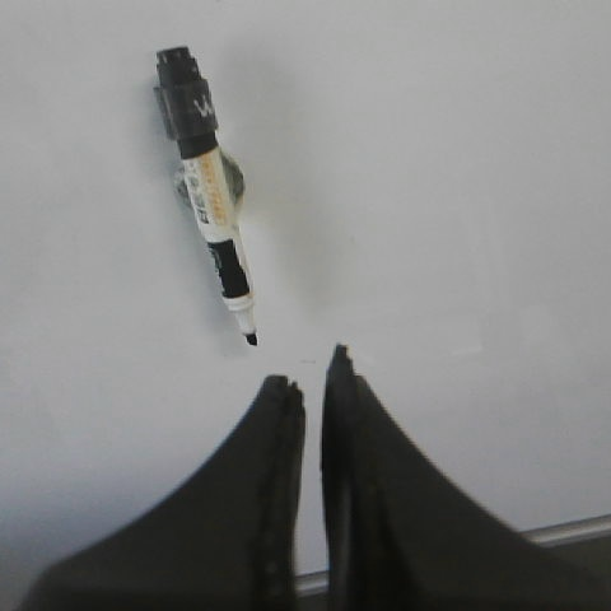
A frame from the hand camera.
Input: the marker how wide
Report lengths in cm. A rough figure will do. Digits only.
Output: 2
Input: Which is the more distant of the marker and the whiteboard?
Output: whiteboard
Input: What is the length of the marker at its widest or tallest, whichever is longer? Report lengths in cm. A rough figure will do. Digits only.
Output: 14
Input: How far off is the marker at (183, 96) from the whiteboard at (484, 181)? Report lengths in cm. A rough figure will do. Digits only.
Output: 15
